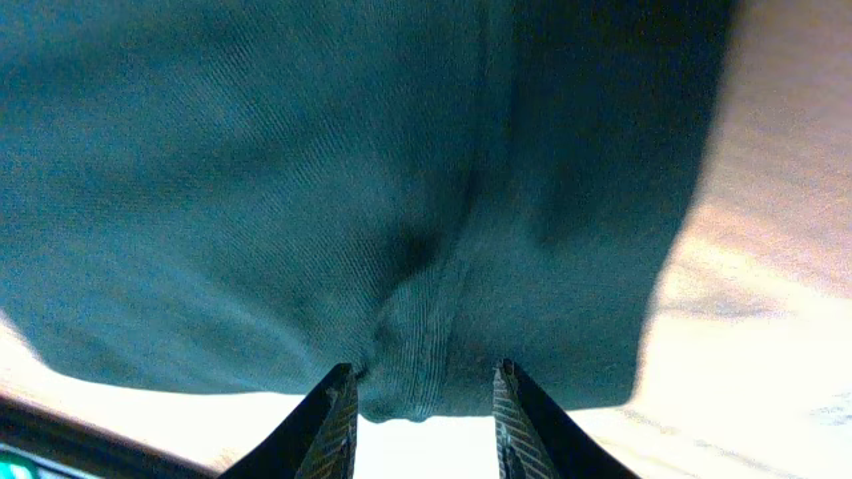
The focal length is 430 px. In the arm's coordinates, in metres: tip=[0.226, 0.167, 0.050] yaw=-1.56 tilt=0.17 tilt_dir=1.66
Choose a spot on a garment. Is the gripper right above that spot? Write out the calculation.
Garment: at (365, 184)
Going straight down, the gripper lands at: (451, 270)
Gap right in the image ≈ -0.028 m
Gap up in the image ≈ 0.029 m
Image right, in the arm's axes = (cos(yaw), sin(yaw)) = (cos(-1.56), sin(-1.56)) = (0.011, -1.000)
Image up, in the arm's axes = (-sin(yaw), cos(yaw)) = (1.000, 0.011)
Move = gap right × image right + gap up × image up = -0.028 × (0.011, -1.000) + 0.029 × (1.000, 0.011) = (0.029, 0.028) m
New position = tip + move = (0.226, 0.167) + (0.029, 0.028) = (0.255, 0.195) m
Length of the move = √(0.029² + 0.028²) = 0.040 m
Lined up (within 0.02 m)? 0.040 ≥ 0.02, so no
